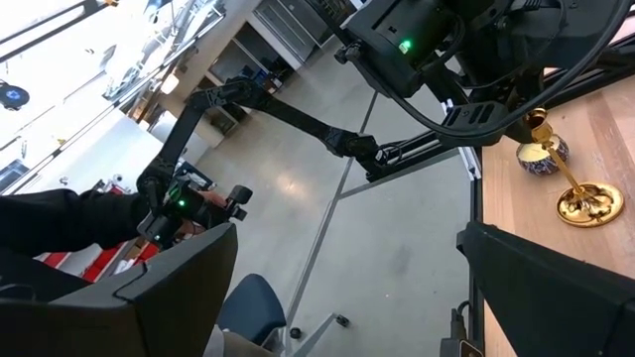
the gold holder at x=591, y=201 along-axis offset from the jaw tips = 10.1 inches
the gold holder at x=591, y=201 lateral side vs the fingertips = right
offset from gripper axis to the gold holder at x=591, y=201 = right 12.6 inches, down 4.1 inches
